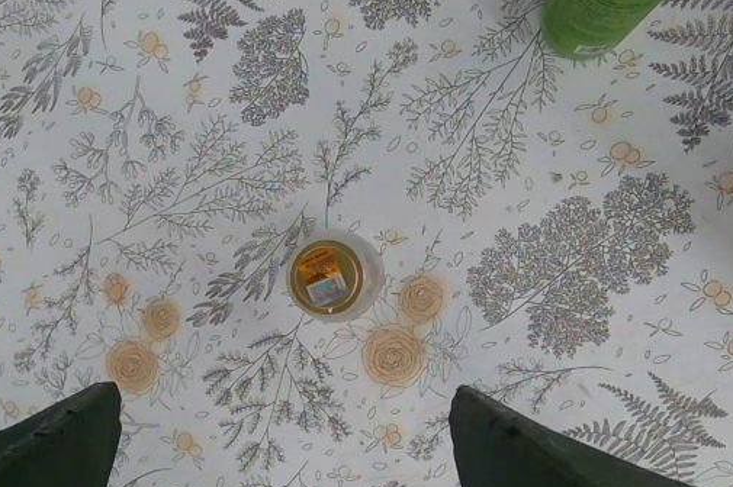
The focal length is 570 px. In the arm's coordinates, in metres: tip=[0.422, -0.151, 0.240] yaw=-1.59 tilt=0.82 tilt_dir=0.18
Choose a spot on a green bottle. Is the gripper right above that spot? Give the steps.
Green bottle: pixel (594, 7)
Where the gripper would land: (354, 332)
Gap right in the picture ~ 0.117 m
Gap up in the picture ~ 0.163 m
Picture right, in the arm's axes = (cos(yaw), sin(yaw)) = (cos(-1.59), sin(-1.59)) = (-0.019, -1.000)
Picture up, in the arm's axes = (-sin(yaw), cos(yaw)) = (1.000, -0.019)
Move = gap right * picture right + gap up * picture up = 0.117 * (-0.019, -1.000) + 0.163 * (1.000, -0.019) = (0.161, -0.120) m
Target = tip + move = (0.422, -0.151) + (0.161, -0.120) = (0.583, -0.271) m
Distance to move = sqrt(0.161**2 + (-0.120)**2) = 0.201 m
Lined up (within 0.02 m)? 0.201 >= 0.02, so no
